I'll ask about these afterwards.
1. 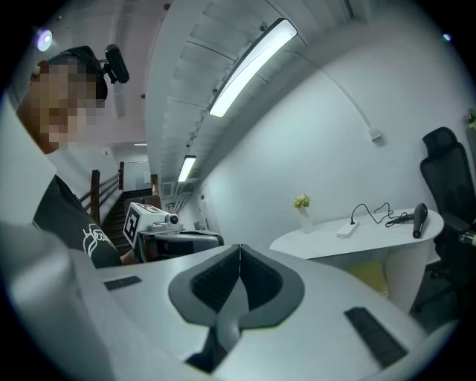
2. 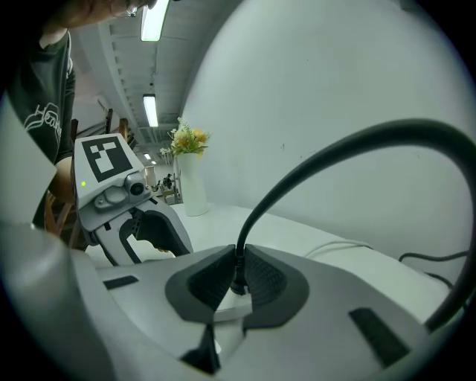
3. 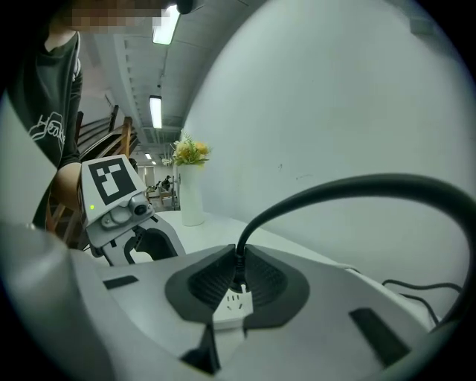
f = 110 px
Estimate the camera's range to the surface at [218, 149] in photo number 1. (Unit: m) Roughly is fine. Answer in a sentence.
The image puts the surface at [218, 149] in photo number 1 at a depth of 2.4 meters.

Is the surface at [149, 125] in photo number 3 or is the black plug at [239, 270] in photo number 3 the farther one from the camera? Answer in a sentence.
Ranking the surface at [149, 125] in photo number 3 and the black plug at [239, 270] in photo number 3 by depth, the farther comes out as the surface at [149, 125] in photo number 3.

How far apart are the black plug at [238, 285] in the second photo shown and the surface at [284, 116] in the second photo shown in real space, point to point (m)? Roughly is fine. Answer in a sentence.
The surface at [284, 116] in the second photo shown lies at a distance from the black plug at [238, 285] in the second photo shown of about 0.4 meters.

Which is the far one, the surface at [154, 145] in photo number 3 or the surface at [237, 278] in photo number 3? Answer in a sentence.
Between the surface at [154, 145] in photo number 3 and the surface at [237, 278] in photo number 3, the object deeper in the scene is the surface at [154, 145] in photo number 3.

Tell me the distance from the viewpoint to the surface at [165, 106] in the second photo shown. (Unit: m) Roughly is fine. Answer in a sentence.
In camera coordinates, the surface at [165, 106] in the second photo shown has a depth of 2.1 meters.

